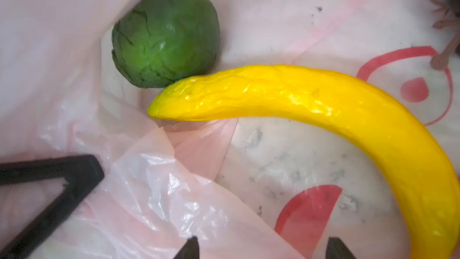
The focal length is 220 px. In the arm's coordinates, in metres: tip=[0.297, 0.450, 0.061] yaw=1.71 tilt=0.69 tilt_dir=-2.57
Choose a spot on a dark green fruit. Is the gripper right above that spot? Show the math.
Dark green fruit: at (166, 38)
Where the gripper would land: (284, 223)
Gap right in the picture ≈ -0.056 m
Gap up in the picture ≈ 0.100 m
Picture right, in the arm's axes = (cos(yaw), sin(yaw)) = (cos(1.71), sin(1.71)) = (-0.139, 0.990)
Picture up, in the arm's axes = (-sin(yaw), cos(yaw)) = (-0.990, -0.139)
Move = gap right × picture right + gap up × picture up = -0.056 × (-0.139, 0.990) + 0.100 × (-0.990, -0.139) = (-0.091, -0.069) m
Goal = tip + move = (0.297, 0.450) + (-0.091, -0.069) = (0.206, 0.381) m
Distance to move = √((-0.091)² + (-0.069)²) = 0.114 m
Lined up (within 0.02 m)? 0.114 ≥ 0.02, so no
